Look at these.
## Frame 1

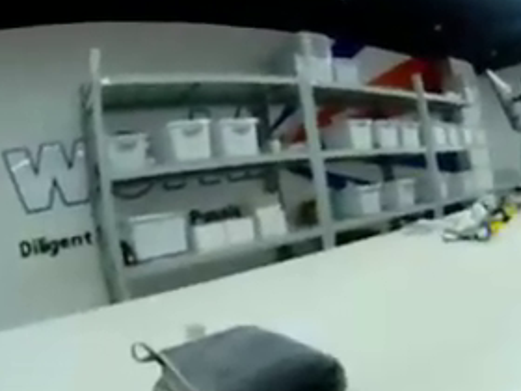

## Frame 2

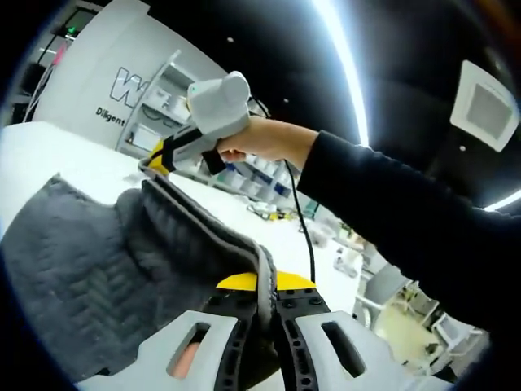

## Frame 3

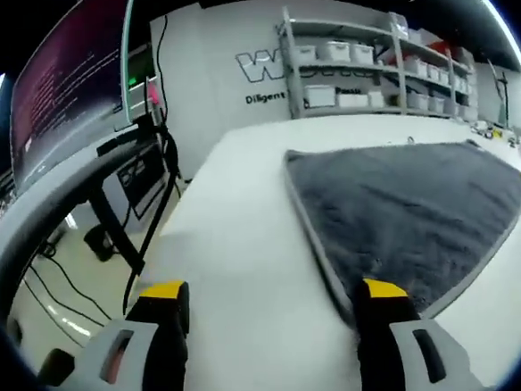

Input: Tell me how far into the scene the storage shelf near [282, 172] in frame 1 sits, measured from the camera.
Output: Approx. 349 cm.
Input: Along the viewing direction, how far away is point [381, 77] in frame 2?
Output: Approx. 158 cm.
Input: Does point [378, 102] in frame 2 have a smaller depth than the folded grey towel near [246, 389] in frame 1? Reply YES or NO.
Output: NO.
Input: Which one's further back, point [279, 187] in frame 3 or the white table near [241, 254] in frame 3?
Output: Point [279, 187] in frame 3.
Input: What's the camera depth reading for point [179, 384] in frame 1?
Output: Approx. 36 cm.
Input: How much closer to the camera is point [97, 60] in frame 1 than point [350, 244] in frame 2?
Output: 77 cm.
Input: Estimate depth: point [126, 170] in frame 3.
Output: Approx. 149 cm.
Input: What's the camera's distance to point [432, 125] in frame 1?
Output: Approx. 388 cm.
